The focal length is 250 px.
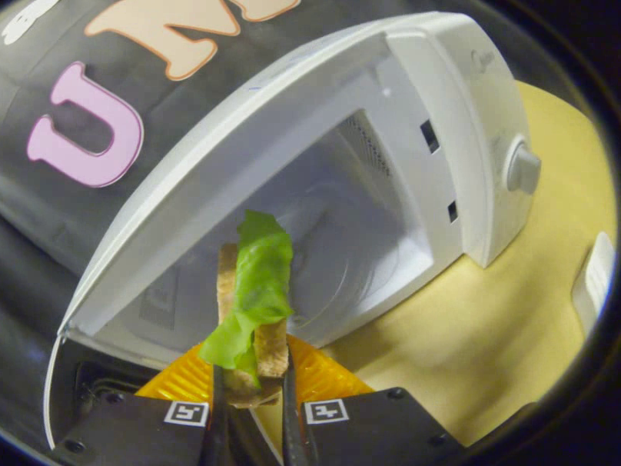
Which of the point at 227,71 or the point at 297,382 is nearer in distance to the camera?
the point at 297,382

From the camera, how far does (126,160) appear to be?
0.41 metres

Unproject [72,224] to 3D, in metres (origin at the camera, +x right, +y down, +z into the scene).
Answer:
(-0.580, -0.026, 0.394)

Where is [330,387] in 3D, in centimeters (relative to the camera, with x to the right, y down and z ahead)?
(1.3, 7.2, 8.4)

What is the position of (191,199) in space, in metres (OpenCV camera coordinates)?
(-0.056, -0.019, 0.107)

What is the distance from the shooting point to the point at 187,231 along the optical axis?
4.58 inches

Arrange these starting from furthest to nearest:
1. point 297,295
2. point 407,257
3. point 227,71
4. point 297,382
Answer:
point 227,71
point 297,295
point 407,257
point 297,382

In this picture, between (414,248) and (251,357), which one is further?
(414,248)

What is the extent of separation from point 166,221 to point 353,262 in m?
0.20

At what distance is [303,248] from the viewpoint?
319 millimetres

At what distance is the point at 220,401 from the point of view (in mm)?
66

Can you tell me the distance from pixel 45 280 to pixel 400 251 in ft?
2.58

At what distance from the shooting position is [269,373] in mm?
92

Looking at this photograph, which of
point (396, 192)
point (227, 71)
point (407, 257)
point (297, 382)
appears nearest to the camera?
point (297, 382)

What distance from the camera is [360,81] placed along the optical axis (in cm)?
9.5

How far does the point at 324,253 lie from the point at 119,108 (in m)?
0.52

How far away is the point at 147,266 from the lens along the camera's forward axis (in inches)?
4.68

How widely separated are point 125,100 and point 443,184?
56.7 cm

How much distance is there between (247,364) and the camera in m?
0.09

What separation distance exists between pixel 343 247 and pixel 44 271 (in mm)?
730

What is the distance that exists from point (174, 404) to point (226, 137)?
122mm

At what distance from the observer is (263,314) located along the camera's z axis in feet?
0.33

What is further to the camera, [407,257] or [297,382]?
[407,257]
